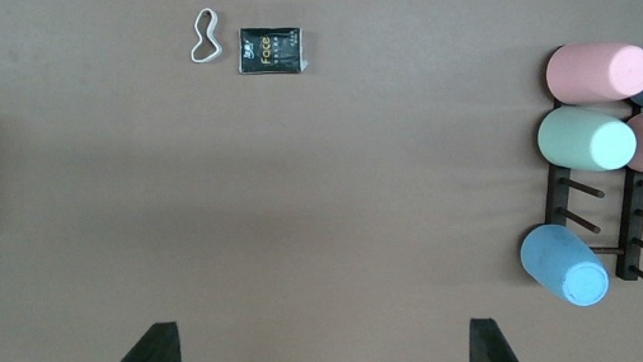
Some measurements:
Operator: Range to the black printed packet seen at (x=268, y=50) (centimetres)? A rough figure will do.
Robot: 59
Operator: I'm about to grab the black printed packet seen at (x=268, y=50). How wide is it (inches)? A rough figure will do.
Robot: 2
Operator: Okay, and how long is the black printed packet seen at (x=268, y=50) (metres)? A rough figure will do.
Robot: 0.07
